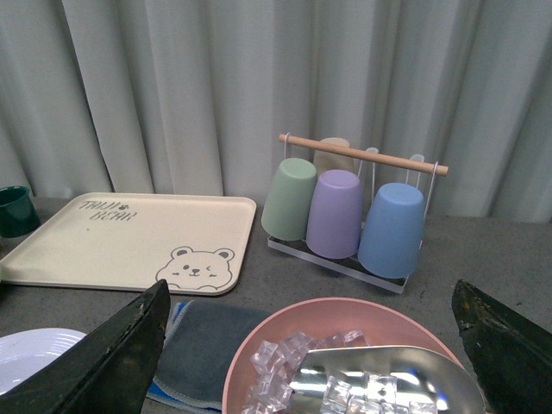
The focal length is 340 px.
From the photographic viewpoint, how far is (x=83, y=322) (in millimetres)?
452

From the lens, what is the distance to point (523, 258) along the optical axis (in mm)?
562

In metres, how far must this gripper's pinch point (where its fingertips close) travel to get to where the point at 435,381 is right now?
0.236

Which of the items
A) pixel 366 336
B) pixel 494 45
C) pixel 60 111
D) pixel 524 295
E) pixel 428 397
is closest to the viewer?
pixel 428 397

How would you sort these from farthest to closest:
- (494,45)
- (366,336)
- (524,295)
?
(494,45) → (524,295) → (366,336)

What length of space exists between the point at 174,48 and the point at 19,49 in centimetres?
26.5

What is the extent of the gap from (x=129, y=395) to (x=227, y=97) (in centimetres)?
58.2

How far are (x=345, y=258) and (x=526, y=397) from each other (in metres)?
0.447

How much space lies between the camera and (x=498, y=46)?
545 millimetres

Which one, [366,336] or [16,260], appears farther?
[16,260]

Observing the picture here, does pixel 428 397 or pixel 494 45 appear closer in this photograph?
pixel 428 397

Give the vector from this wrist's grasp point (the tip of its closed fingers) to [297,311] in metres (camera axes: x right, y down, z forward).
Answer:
(0.013, 0.077, 0.238)

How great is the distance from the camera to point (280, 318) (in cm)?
33.0

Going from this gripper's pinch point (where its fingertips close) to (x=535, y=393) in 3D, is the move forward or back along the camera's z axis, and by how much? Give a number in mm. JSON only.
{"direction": "back", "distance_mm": 28}

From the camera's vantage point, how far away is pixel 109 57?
0.554 m

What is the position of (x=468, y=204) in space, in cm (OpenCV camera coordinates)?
(38.5, -1.3, 68.4)

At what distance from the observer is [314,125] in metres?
0.644

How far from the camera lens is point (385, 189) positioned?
0.419 metres

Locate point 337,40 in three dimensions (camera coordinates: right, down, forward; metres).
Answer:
(0.099, -0.277, 0.554)

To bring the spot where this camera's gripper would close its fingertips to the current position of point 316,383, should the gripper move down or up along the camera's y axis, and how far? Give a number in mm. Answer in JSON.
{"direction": "down", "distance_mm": 122}

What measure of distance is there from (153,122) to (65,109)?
6.16 inches

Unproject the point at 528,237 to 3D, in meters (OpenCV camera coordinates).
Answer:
(0.455, 0.048, 0.614)

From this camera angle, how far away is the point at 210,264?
535 millimetres

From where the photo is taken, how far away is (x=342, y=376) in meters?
0.286

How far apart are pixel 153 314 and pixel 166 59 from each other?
546 mm

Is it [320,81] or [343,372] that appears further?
[320,81]

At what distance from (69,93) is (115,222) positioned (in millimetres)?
241
